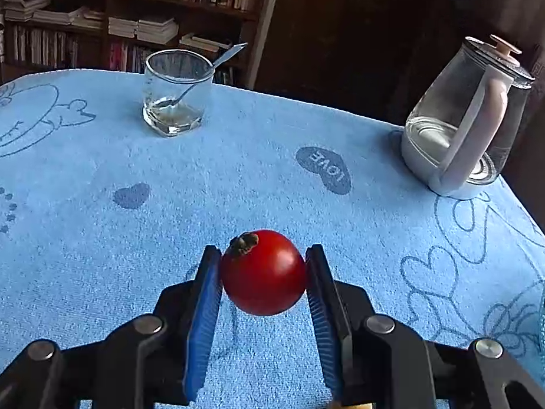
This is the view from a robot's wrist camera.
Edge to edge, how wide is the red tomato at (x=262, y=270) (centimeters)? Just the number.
3

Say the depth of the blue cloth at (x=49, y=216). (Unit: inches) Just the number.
10

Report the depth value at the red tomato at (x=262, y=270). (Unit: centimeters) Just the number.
11

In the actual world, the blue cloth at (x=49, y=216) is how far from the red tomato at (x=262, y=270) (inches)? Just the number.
9

